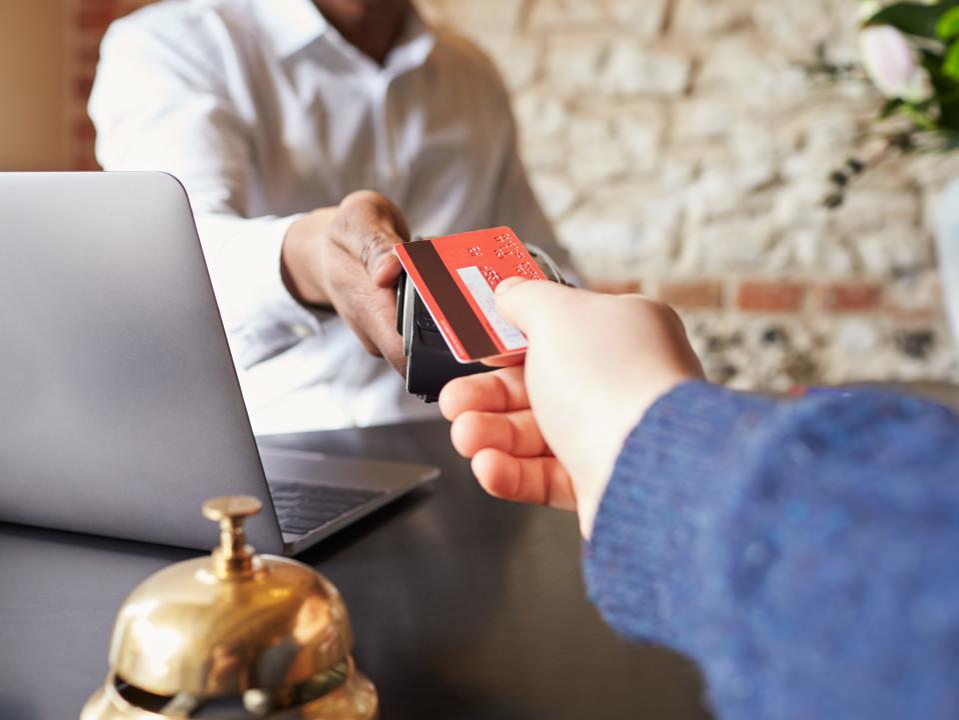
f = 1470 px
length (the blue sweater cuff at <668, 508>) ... 9.7 centimeters
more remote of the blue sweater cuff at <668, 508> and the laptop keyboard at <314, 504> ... the laptop keyboard
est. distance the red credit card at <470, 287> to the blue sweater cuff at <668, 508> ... 16.7 centimeters
